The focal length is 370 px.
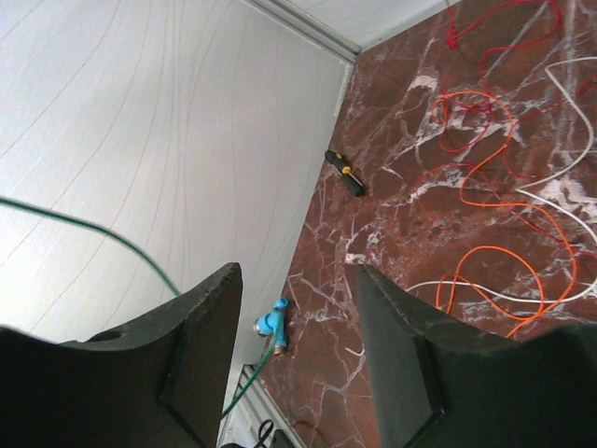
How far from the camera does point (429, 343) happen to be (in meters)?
0.069

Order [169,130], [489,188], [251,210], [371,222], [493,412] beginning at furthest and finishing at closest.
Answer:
1. [251,210]
2. [169,130]
3. [371,222]
4. [489,188]
5. [493,412]

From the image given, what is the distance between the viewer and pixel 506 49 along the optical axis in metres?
0.430

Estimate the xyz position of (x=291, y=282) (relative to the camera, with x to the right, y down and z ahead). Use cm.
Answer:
(-1.8, 11.0, 72.7)

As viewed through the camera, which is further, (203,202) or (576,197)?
(203,202)

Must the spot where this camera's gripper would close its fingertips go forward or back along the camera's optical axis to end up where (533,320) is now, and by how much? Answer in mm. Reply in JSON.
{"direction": "forward", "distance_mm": 171}

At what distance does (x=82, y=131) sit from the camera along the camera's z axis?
0.618 m

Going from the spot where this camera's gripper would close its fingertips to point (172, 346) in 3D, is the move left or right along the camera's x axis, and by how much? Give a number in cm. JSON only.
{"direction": "left", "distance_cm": 2.0}

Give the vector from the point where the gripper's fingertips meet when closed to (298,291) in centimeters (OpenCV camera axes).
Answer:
(0.0, 10.4, 54.4)

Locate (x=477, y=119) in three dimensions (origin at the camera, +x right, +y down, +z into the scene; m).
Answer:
(0.213, -0.130, 0.440)

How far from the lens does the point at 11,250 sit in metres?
0.595

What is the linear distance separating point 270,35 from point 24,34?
416 mm

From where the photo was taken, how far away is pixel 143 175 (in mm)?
665

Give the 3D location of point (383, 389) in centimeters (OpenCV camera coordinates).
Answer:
(2.4, 4.8, 10.6)

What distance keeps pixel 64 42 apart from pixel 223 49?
0.264m

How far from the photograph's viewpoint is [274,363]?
69.3 centimetres

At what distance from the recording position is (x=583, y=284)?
29.5cm

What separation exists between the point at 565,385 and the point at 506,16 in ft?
1.778

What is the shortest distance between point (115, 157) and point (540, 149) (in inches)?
24.98

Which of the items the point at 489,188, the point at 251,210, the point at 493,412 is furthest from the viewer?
the point at 251,210

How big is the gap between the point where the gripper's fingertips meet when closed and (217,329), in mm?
45

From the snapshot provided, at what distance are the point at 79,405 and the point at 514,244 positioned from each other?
15.28 inches

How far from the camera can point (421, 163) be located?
19.77 inches

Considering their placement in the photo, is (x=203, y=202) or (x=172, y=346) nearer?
(x=172, y=346)

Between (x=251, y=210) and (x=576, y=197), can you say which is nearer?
(x=576, y=197)

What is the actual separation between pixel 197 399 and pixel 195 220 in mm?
650

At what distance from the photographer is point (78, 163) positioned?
621 millimetres
